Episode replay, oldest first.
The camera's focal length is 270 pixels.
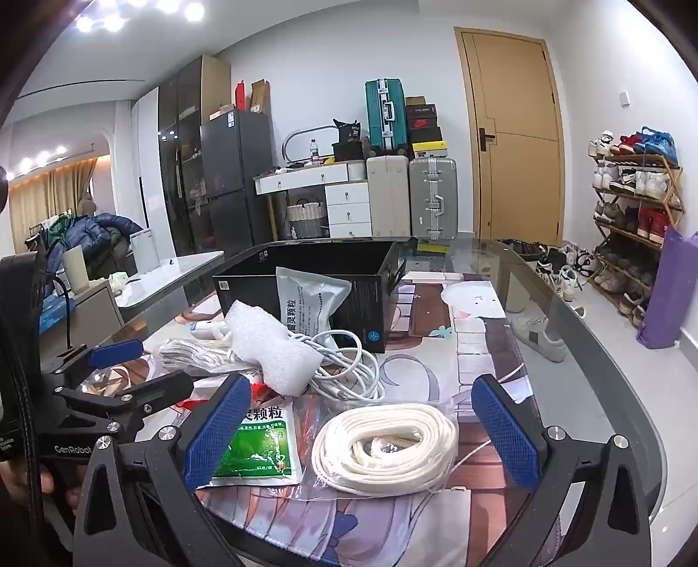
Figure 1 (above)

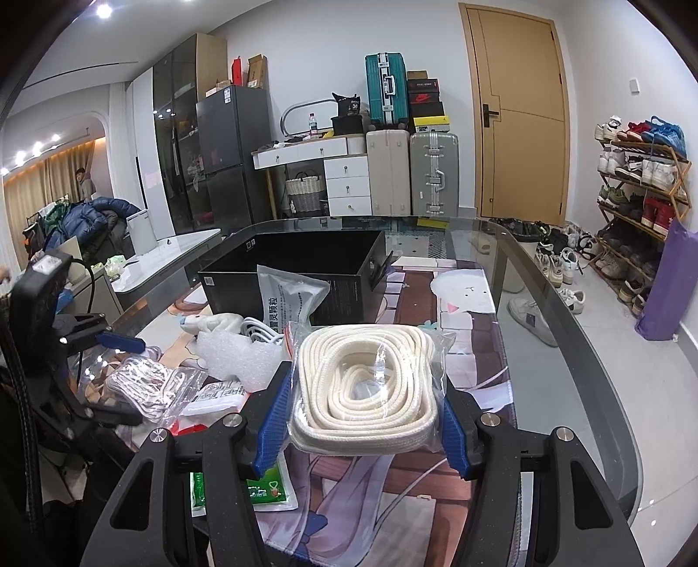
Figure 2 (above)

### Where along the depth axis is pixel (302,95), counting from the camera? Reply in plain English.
Around 186.9 centimetres.

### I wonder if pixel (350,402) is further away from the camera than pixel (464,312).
No

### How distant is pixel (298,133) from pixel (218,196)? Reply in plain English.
It's about 95.4 centimetres.

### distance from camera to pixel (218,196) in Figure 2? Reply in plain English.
Roughly 214.5 centimetres.

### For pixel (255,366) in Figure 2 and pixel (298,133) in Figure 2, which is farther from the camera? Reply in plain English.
I'd go with pixel (298,133) in Figure 2.

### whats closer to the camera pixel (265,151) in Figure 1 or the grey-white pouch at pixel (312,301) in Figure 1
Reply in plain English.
The grey-white pouch at pixel (312,301) in Figure 1 is nearer.

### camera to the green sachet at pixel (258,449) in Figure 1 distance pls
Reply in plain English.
The green sachet at pixel (258,449) in Figure 1 sits about 13.8 centimetres away.

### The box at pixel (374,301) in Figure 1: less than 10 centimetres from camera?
No

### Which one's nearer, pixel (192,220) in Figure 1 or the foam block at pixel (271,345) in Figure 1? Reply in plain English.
It looks like the foam block at pixel (271,345) in Figure 1 is nearer.

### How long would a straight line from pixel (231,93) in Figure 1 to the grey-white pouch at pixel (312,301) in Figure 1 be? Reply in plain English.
Just about 328.5 centimetres.

